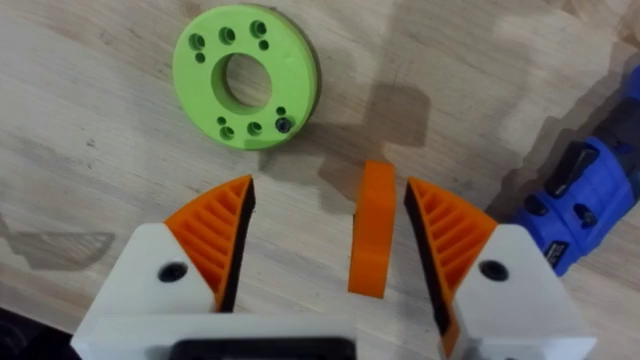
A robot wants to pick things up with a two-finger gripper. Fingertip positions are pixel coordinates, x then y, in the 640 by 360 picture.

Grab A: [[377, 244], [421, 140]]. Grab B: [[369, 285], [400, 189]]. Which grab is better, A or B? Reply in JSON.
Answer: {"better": "B", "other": "finger_hits_object"}

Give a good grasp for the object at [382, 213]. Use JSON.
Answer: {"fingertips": [[337, 225], [407, 239]]}

